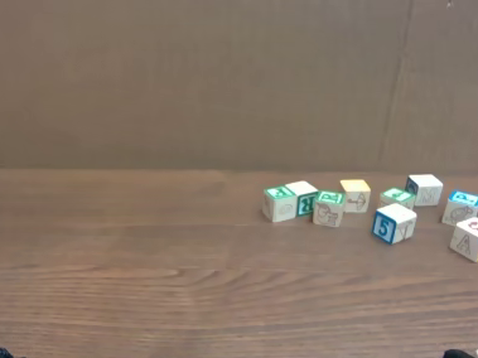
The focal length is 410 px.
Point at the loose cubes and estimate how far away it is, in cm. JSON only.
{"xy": [401, 212], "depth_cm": 42.7}
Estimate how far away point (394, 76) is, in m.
0.534
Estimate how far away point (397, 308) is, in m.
0.349
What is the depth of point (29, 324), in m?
0.343
